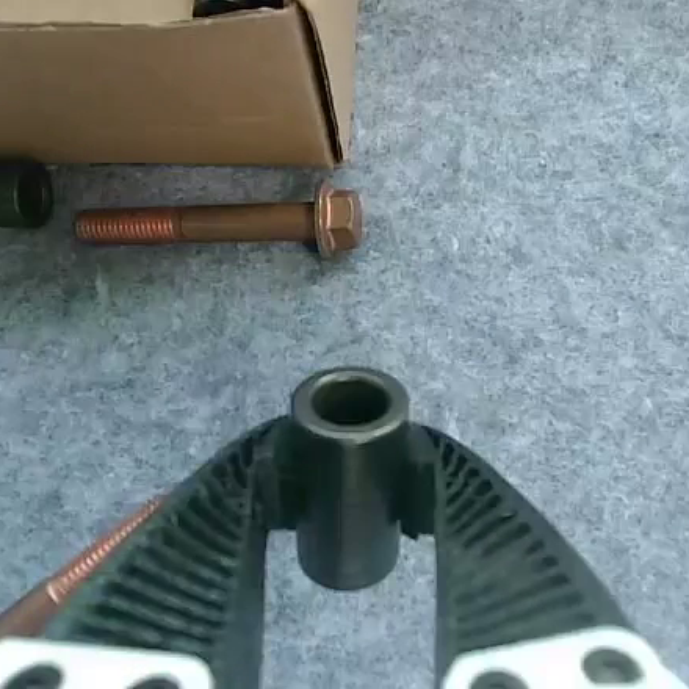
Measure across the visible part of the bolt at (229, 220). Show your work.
Real size ≈ 7.3 cm
Opposite edges: (75, 220), (360, 220)
Size in the image = 360 − 75 = 285 px
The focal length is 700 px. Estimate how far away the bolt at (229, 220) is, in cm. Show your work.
Distance from the camera = focal length × real size ÷ size in the image = 700 × 7.3 ÷ 285 = 17.9 cm
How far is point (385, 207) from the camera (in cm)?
19.5
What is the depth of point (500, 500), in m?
0.105
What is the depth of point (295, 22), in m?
0.141
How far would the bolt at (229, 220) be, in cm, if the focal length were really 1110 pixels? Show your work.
Distance from the camera = focal length × real size ÷ size in the image = 1110 × 7.3 ÷ 285 = 28.4 cm
